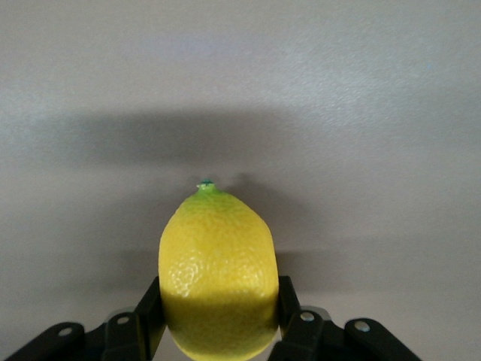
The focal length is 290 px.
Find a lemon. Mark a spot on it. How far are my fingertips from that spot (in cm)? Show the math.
Where the fingertips would meet: pixel (223, 287), depth ≈ 16.4 cm
Lemon: pixel (218, 266), depth ≈ 12.6 cm
Forward = object depth - fingertip depth = 12.6 - 16.4 = -3.8 cm
Right of the fingertips ≈ 0.0 cm
Down from the fingertips ≈ -2.3 cm
Distance = √(forward² + right² + down²) = √((-3.8)² + 0.0² + (-2.3)²) = 4.4 cm
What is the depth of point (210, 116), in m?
0.164
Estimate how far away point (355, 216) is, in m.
0.173
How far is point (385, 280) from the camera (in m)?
0.182
